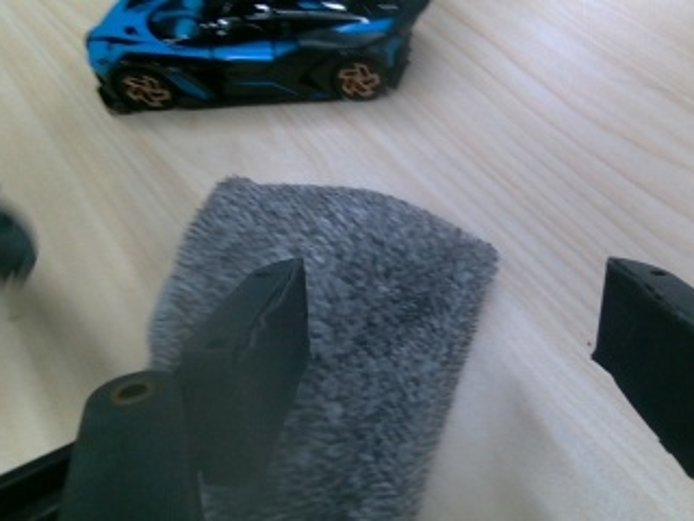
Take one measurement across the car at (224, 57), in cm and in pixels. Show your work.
Real size: about 12.9 cm
Edge pixels: (87, 57), (408, 57)
Size in pixels = 408 - 87 = 321 px
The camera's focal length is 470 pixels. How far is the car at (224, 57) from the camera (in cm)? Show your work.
Distance from the camera = focal length * real size / size in pixels = 470 * 12.9 / 321 = 18.9 cm
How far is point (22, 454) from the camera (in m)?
0.137
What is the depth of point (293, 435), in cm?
12.2
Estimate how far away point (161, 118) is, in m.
0.197
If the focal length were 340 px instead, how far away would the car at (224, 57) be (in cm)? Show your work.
Distance from the camera = focal length * real size / size in pixels = 340 * 12.9 / 321 = 13.7 cm
